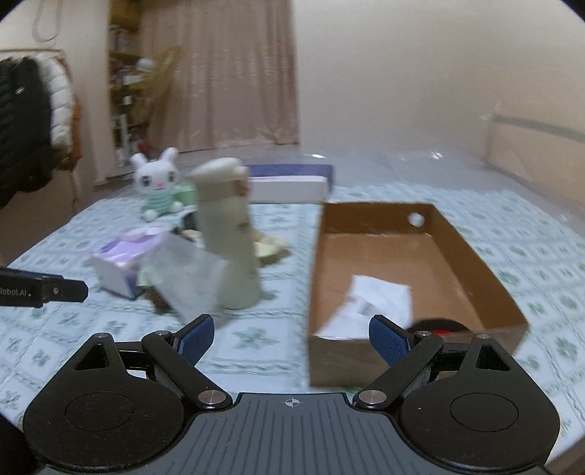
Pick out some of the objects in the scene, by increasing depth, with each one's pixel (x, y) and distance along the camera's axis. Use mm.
black round object: [438, 325]; 267 mm
white cylindrical container: [224, 224]; 300 mm
white paper: [187, 276]; 319 mm
white paper: [367, 297]; 320 mm
purple tissue pack: [117, 266]; 339 mm
brown cardboard box: [413, 245]; 457 mm
white bunny plush toy: [157, 180]; 633 mm
pink curtain: [234, 84]; 1917 mm

